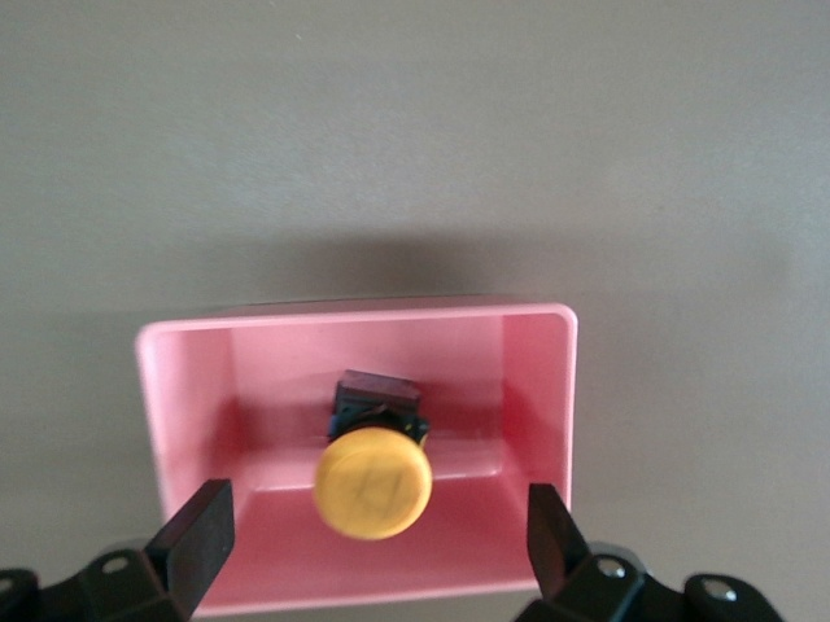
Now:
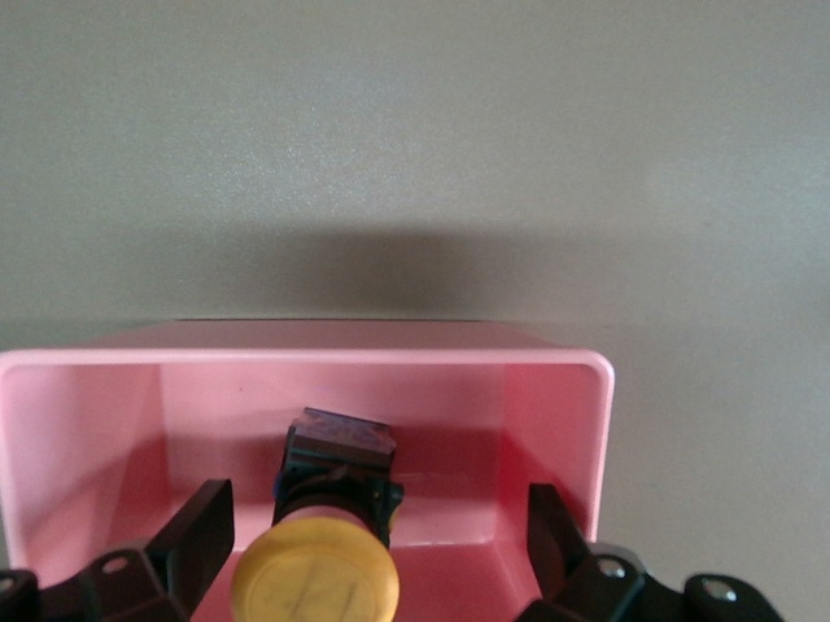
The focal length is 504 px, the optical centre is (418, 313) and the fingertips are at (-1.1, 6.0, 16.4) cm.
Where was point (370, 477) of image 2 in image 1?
[403, 414]
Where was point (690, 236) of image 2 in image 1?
[647, 218]
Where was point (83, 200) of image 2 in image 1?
[168, 215]
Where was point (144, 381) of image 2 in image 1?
[224, 352]
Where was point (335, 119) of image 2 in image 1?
[359, 141]
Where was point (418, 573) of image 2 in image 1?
[444, 499]
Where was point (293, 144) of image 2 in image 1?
[328, 163]
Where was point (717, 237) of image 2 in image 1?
[669, 218]
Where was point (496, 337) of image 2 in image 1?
[490, 299]
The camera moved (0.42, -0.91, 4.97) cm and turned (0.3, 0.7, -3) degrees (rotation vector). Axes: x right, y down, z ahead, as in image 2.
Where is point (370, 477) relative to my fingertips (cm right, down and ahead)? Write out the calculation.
Match in image 1: (403, 414)
Lens distortion: small
With the camera's turn undone = (403, 414) rotated by (-0.3, -0.7, 3) degrees = (391, 416)
Disparity in y = 416 - 477 = -61 px
Pixels from centre = 416 - 313 = 103 px
Depth = (focal length * move down - pixels from centre * move ahead) / disparity = (504 * (-0.91) - 103 * 4.97) / (-61) = (-458.64 - 511.91) / (-61) = -970.55 / (-61) = 15.9 cm
Right of the camera = (x - centre x) * depth / focal length = (370 - 418) * 15.9 / 504 = -1.5 cm
Down from the camera = (y - centre y) * depth / focal length = (477 - 313) * 15.9 / 504 = 5.2 cm
From the fingertips = (right, down, depth) - fingertips = (-1.5, 5.2, 15.9) - (-1.1, 6.0, 16.4) = (-0.4, -0.8, -0.5) cm
Between the fingers? yes
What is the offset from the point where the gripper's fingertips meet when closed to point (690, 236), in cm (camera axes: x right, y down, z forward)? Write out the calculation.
Match in image 1: (647, 218)
Lens distortion: small
With the camera's turn undone = (647, 218) rotated by (-0.3, -0.7, 3) degrees = (644, 233)
Disparity in x = 644 - 690 = -46 px
Pixels from centre = 644 - 418 = 226 px
Depth = (focal length * move right - pixels from centre * move ahead) / disparity = (504 * 0.42 - 226 * 4.97) / (-46) = (211.68 - 1123.22) / (-46) = -911.54 / (-46) = 19.8 cm
Right of the camera: about 10.9 cm
Down from the camera: about -3.0 cm
From the fingertips = (right, down, depth) - fingertips = (10.9, -3.0, 19.8) - (-1.1, 6.0, 16.4) = (12.0, -9.0, 3.4) cm
Between the fingers? no
